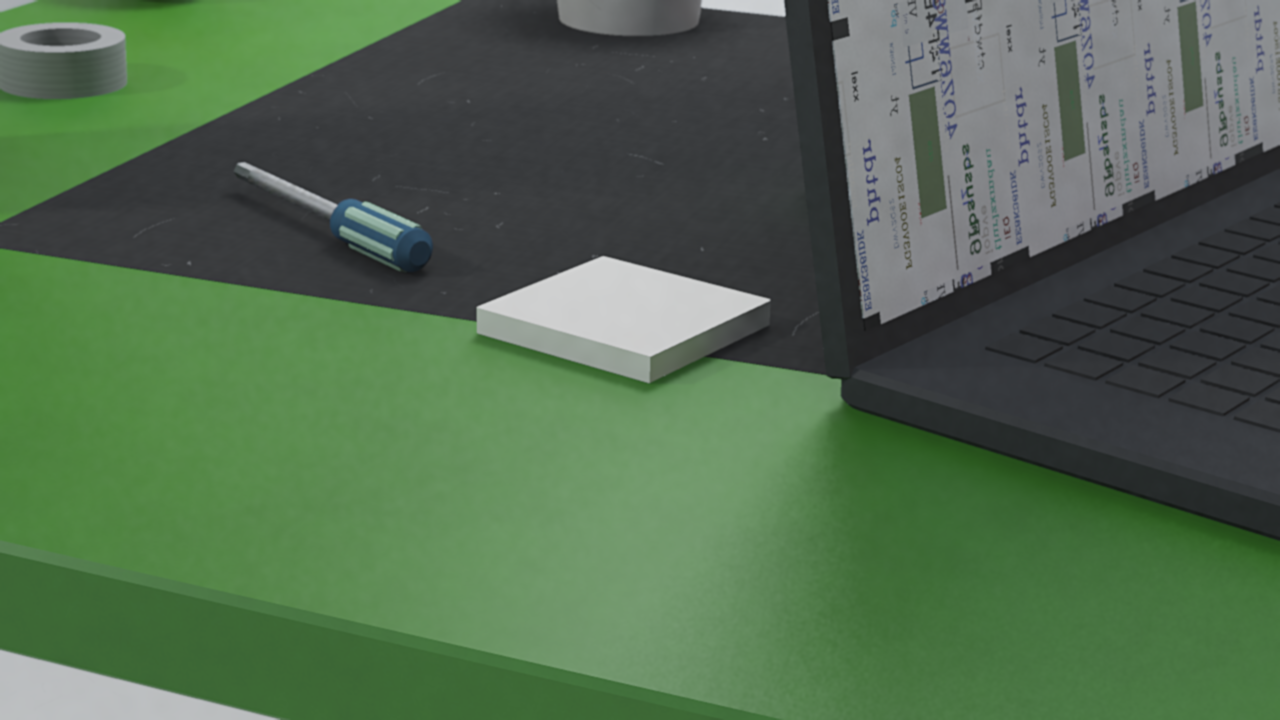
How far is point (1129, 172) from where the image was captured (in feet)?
2.530

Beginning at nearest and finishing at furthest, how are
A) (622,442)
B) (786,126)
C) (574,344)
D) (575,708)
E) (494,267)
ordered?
1. (575,708)
2. (622,442)
3. (574,344)
4. (494,267)
5. (786,126)

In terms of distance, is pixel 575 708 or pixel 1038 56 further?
pixel 1038 56

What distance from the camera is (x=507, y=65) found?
39.93 inches

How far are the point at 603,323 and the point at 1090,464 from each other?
0.155 metres

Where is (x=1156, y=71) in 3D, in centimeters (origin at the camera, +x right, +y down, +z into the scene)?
(16.9, -9.5, 78.2)

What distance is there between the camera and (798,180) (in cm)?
86.7

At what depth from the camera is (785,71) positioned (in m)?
1.020

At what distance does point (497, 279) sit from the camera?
753 millimetres

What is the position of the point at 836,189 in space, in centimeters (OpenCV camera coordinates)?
(5.3, -4.6, 64.6)

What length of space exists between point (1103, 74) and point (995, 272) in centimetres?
8.8

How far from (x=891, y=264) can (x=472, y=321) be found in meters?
0.131

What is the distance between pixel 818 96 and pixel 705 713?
0.662 feet

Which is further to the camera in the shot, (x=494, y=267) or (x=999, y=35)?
(x=494, y=267)

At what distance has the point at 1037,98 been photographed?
0.724m

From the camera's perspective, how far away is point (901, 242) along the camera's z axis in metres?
0.671

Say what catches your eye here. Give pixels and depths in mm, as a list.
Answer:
- screwdriver [355, 223]: 766 mm
- tile [624, 318]: 699 mm

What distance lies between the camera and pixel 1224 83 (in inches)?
32.30
